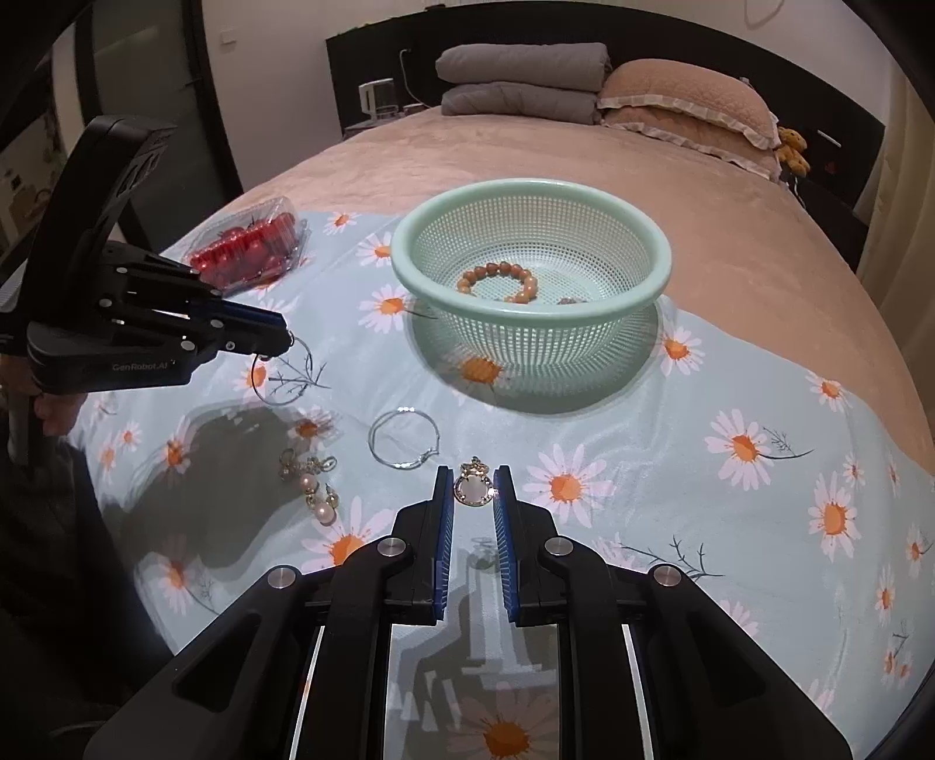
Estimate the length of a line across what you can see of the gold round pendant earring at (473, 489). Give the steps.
True size ≈ 1.6 cm
Edge pixels: (469, 461), (476, 507)
Size in pixels = sqrt((476 - 469)^2 + (507 - 461)^2) = 47 px
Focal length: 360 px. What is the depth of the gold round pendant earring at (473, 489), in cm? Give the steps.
Depth = focal length * true size / size in pixels = 360 * 1.6 / 47 = 12.3 cm
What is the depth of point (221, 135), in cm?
114.3
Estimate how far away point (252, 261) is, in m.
0.353
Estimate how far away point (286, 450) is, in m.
0.225
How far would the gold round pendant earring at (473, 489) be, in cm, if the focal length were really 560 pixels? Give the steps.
Depth = focal length * true size / size in pixels = 560 * 1.6 / 47 = 19.1 cm
